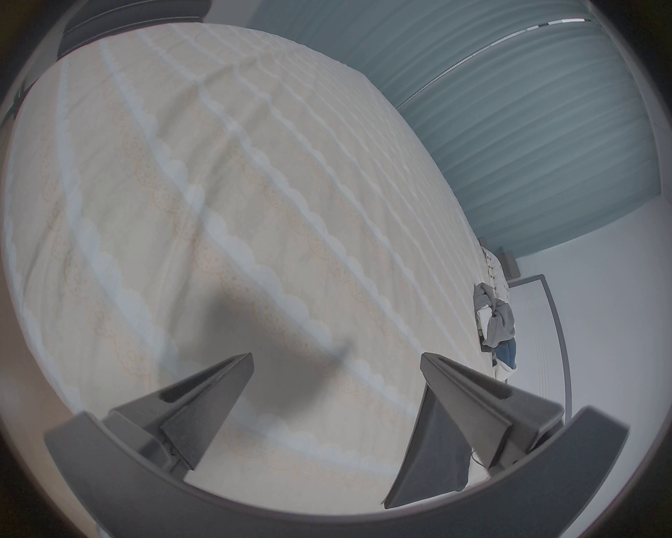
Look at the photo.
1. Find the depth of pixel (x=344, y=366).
144 mm
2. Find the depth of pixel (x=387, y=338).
188 mm
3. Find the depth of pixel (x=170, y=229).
90 mm
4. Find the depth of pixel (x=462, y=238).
664 mm
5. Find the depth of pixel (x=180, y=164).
100 mm
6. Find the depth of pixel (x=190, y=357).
79 mm
